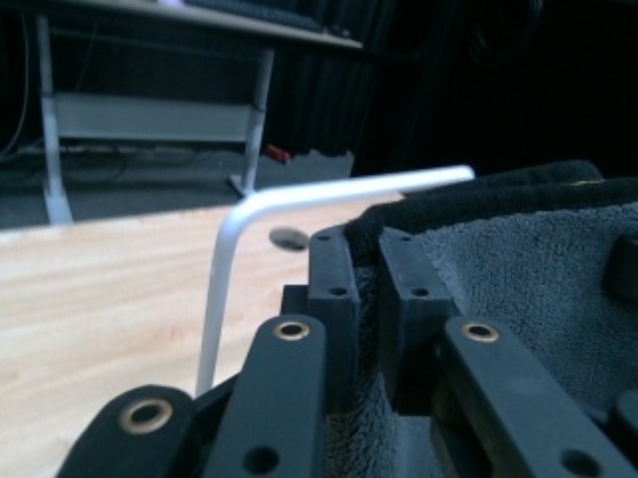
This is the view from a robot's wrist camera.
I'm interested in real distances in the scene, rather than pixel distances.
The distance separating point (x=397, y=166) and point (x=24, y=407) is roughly 1.42 meters.
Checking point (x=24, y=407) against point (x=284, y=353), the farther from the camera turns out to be point (x=24, y=407).
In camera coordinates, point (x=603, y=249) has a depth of 0.16 meters.
